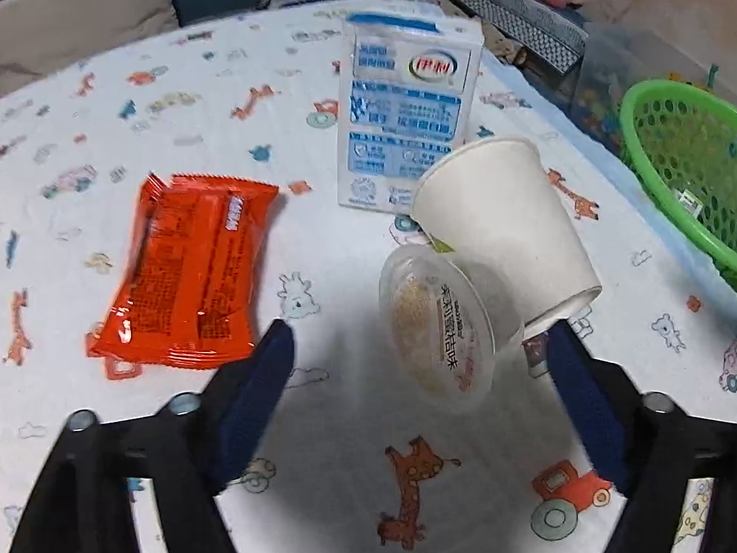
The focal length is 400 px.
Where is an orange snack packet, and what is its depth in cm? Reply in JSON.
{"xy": [180, 310], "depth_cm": 15.0}
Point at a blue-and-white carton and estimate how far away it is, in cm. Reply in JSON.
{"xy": [408, 84], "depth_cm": 17.1}
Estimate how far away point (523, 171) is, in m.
0.176
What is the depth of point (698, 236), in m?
0.237
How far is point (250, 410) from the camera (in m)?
0.075
